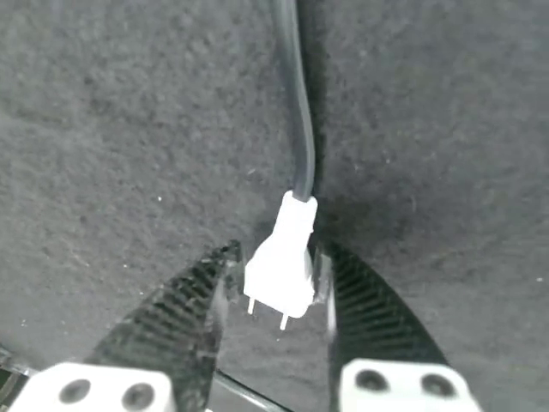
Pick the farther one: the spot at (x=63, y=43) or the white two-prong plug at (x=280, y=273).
white two-prong plug at (x=280, y=273)
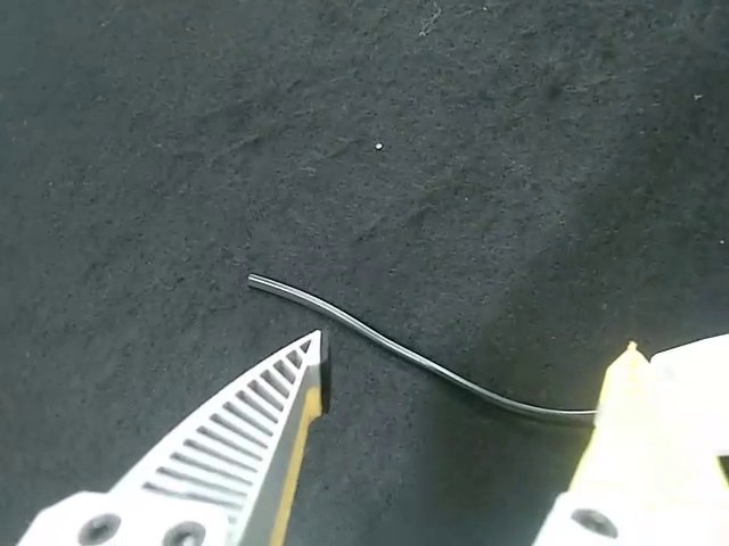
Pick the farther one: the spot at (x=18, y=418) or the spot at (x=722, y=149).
spot at (x=18, y=418)
